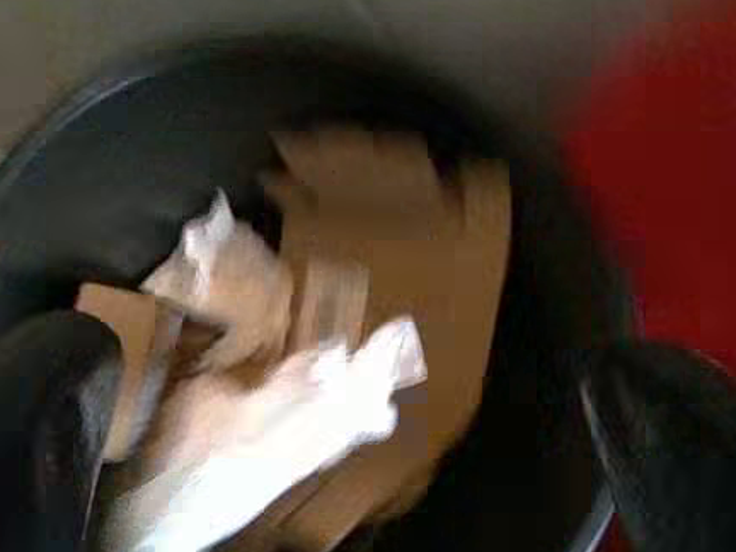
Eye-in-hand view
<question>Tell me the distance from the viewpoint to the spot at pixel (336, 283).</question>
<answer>Its depth is about 35.1 cm.</answer>
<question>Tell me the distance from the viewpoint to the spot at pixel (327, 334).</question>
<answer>Its depth is about 34.6 cm.</answer>
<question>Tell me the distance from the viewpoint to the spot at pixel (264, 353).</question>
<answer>Its depth is about 35.2 cm.</answer>
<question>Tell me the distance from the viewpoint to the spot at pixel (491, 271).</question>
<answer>Its depth is about 31.4 cm.</answer>
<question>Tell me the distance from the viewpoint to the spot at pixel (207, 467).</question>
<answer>Its depth is about 29.1 cm.</answer>
